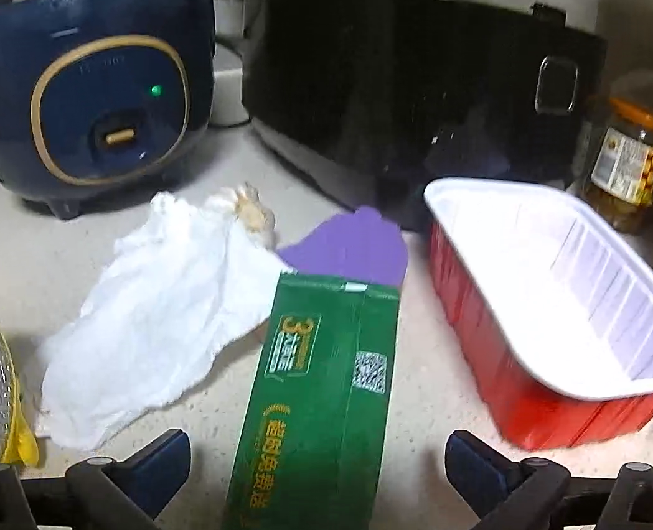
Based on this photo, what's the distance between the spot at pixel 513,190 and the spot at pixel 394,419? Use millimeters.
Approx. 175 mm
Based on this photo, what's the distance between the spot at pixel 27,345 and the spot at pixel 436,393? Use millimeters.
Approx. 227 mm
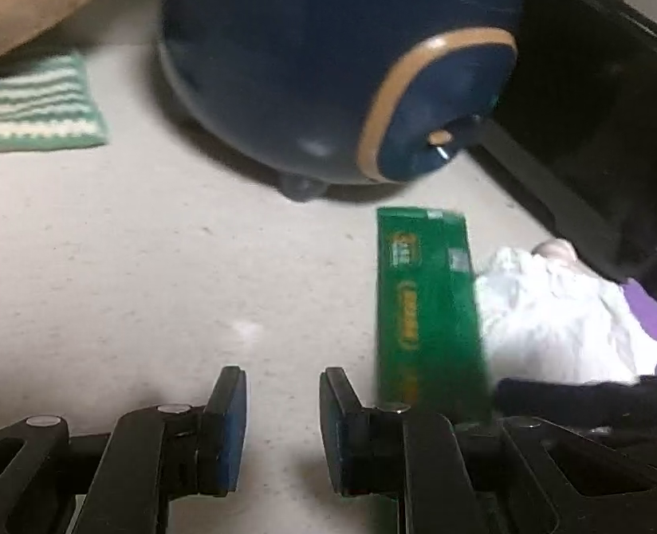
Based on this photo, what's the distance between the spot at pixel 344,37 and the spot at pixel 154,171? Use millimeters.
Approx. 141 mm
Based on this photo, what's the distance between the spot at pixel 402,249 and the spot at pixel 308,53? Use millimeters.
Approx. 133 mm
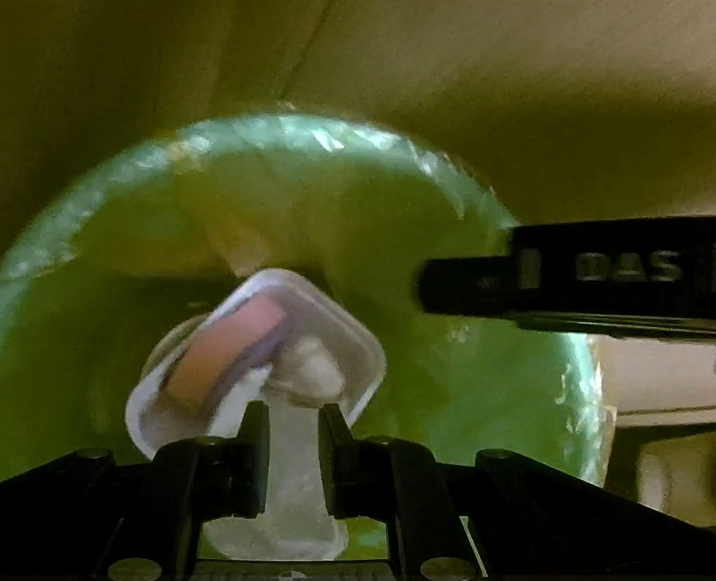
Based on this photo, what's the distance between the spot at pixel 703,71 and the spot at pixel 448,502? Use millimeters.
Approx. 184 mm
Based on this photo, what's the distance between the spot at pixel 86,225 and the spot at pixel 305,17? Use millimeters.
Approx. 129 mm
